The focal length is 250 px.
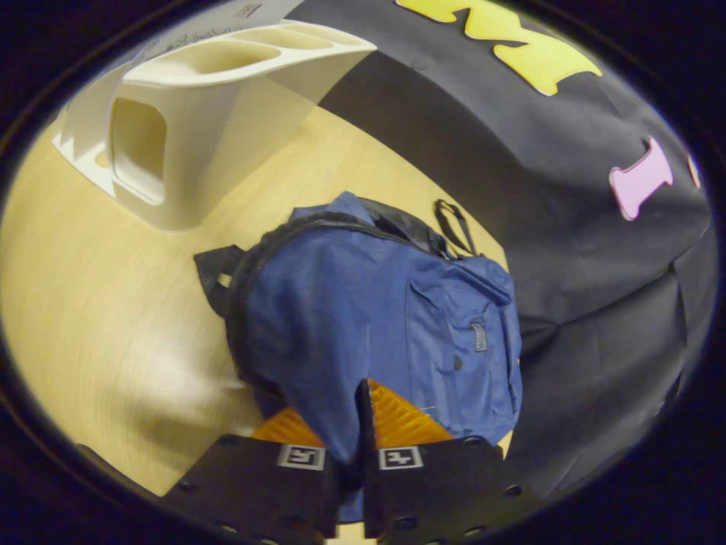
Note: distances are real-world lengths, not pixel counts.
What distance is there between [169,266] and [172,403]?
112mm

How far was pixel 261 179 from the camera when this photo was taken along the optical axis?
233 millimetres

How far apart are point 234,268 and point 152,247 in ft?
0.246

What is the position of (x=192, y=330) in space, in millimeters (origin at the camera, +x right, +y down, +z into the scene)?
(-117, 42, 137)

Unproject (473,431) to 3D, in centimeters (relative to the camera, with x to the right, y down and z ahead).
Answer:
(13.1, 19.8, 20.6)

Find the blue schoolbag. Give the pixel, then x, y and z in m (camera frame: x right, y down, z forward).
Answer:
(384, 318), at (0.020, 0.047, 0.225)

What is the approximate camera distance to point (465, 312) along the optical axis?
30.5 centimetres

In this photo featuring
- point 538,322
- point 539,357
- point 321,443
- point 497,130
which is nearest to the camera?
point 321,443

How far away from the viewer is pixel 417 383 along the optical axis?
21.5 centimetres

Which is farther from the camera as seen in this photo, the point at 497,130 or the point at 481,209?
the point at 481,209

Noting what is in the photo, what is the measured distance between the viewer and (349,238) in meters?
0.228

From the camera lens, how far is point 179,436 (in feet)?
0.309

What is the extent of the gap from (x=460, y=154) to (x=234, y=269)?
47.6 cm

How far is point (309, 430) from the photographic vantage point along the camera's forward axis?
78 millimetres

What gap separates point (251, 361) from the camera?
0.448 ft

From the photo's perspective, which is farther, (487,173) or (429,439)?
(487,173)

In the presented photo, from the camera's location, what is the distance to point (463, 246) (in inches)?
17.46

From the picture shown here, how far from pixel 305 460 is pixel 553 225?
26.65 inches
